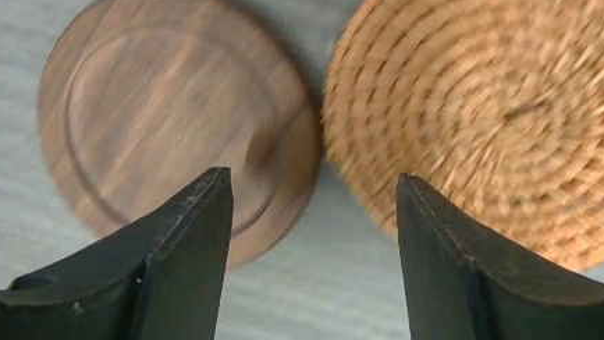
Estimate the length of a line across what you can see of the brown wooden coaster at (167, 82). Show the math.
Actual size ≈ 8.9 cm
Edges: (41, 86), (318, 152)
Apparent size = √((318 - 41)² + (152 - 86)²) = 285 px
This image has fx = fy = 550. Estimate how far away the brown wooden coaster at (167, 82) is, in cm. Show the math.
Distance = focal length × actual size / apparent size = 550 × 8.9 / 285 = 17.2 cm
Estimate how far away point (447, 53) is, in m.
0.144
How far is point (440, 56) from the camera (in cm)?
14.4
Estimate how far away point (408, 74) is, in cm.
14.7
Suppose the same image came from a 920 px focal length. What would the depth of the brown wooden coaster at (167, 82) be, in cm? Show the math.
Distance = focal length × actual size / apparent size = 920 × 8.9 / 285 = 28.7 cm
